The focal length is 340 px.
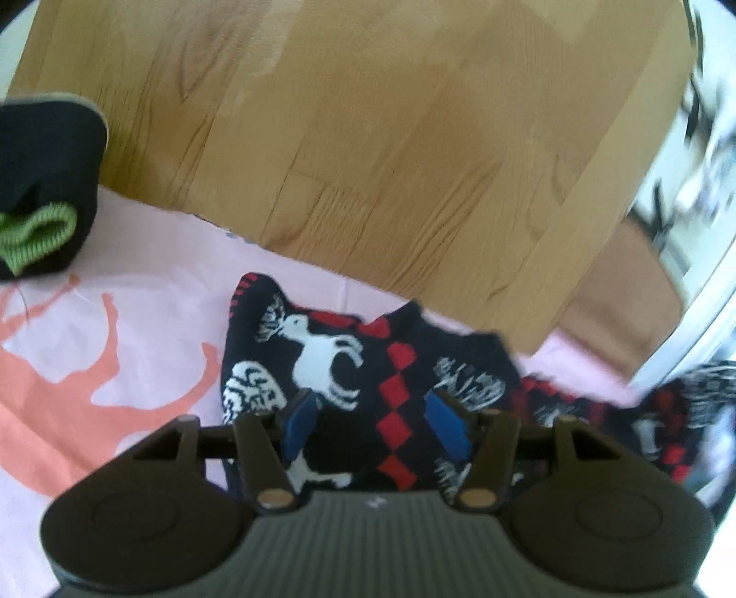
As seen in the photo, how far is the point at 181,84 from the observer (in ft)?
0.723

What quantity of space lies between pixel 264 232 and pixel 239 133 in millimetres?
102

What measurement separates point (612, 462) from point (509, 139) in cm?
31.4

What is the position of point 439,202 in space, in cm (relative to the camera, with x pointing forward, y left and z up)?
(32.0, -6.4, 11.2)

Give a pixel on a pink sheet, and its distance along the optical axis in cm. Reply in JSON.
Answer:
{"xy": [138, 276], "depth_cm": 19.0}

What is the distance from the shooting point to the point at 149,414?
0.129 metres

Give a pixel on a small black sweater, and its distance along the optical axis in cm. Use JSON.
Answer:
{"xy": [369, 381], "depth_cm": 21.3}

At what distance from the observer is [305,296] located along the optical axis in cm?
28.1

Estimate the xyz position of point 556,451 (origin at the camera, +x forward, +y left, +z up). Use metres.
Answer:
(0.072, -0.046, -0.034)

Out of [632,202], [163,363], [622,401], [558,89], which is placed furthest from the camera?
[622,401]

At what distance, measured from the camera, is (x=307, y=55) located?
0.226 m

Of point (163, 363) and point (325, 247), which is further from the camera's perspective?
point (325, 247)

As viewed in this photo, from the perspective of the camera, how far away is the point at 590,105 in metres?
0.256

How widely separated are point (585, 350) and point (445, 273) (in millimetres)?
280

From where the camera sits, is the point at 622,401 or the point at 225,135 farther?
the point at 622,401

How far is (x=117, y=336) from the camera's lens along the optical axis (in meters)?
0.148

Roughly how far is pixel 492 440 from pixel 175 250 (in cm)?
25.7

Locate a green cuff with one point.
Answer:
(40,246)

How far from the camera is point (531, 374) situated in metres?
0.352

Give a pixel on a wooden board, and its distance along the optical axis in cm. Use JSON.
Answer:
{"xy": [369, 139], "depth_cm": 27.9}

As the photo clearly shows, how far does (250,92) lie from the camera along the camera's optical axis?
0.239m
